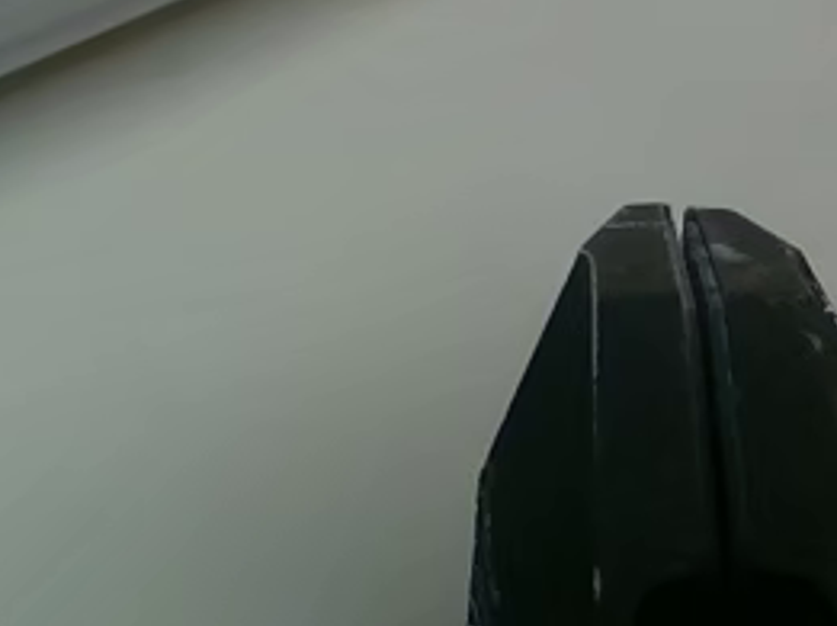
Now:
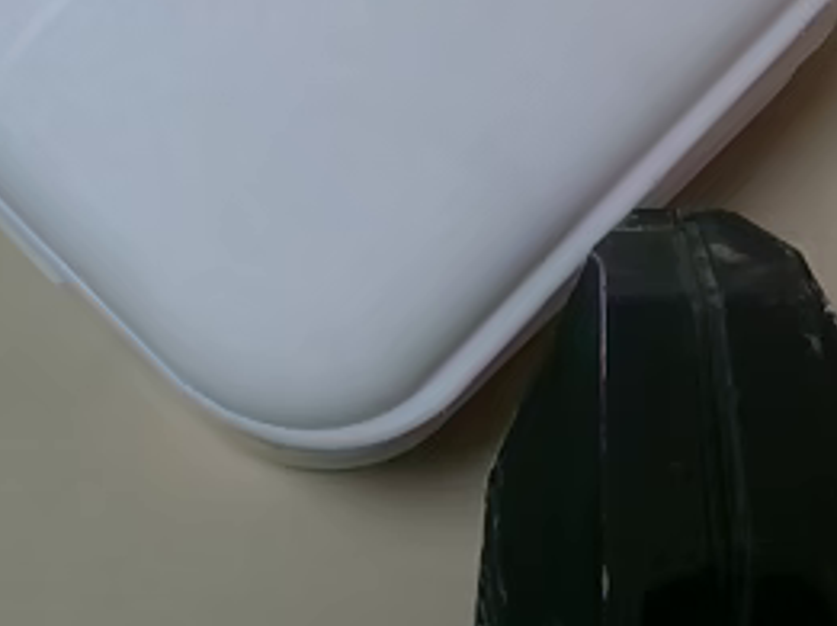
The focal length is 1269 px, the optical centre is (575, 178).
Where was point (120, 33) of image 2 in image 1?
out of view
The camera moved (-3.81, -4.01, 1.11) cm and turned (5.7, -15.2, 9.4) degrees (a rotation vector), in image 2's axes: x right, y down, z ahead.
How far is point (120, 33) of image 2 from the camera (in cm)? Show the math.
In image 1: out of view, so can't triangulate
Estimated depth ≈ 12.2 cm
